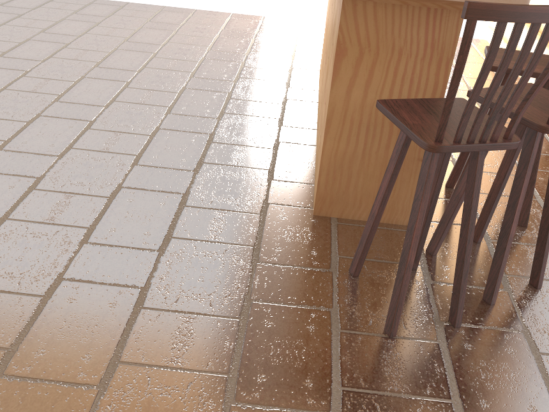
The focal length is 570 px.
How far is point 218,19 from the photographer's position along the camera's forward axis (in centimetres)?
653

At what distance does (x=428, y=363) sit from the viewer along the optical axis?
219 cm

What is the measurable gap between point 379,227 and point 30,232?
175cm

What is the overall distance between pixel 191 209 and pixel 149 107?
1.43 meters

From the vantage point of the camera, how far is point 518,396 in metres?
2.09

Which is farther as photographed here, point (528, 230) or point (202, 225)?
point (528, 230)

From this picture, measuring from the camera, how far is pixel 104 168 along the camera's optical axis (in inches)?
130

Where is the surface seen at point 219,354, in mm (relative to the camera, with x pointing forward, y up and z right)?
(2150, -563, -208)

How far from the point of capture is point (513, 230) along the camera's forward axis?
94.1 inches

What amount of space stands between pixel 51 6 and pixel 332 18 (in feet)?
14.0

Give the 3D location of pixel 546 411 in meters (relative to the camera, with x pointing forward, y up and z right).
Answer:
(2.03, -0.75, 0.99)

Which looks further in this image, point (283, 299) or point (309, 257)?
point (309, 257)

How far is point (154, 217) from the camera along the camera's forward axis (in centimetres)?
292

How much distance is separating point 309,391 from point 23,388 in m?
0.99

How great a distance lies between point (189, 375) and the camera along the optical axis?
205 cm

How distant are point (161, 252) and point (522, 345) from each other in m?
1.63

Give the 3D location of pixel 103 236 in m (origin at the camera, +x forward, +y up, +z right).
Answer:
(2.74, -0.15, -0.83)

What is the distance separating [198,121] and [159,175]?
85 cm

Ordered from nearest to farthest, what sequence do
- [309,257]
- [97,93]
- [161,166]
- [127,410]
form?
[127,410] < [309,257] < [161,166] < [97,93]

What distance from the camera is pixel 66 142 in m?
3.57

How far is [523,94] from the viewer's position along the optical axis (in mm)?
2398

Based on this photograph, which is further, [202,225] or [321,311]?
[202,225]

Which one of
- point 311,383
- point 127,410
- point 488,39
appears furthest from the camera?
point 488,39
